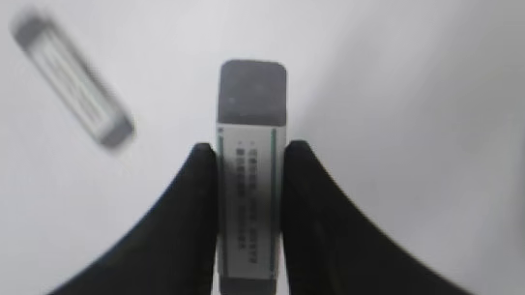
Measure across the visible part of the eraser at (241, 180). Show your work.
Real span ~ 1.4 cm
Edges: (218, 180), (281, 180)
Span in pixels = 281 - 218 = 63 px
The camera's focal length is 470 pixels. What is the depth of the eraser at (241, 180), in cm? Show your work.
Depth = focal length * real span / span in pixels = 470 * 1.4 / 63 = 10.4 cm
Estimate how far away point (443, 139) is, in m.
0.199
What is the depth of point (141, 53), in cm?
20.2
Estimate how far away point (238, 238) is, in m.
0.111
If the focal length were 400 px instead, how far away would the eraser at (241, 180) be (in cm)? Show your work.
Depth = focal length * real span / span in pixels = 400 * 1.4 / 63 = 8.9 cm
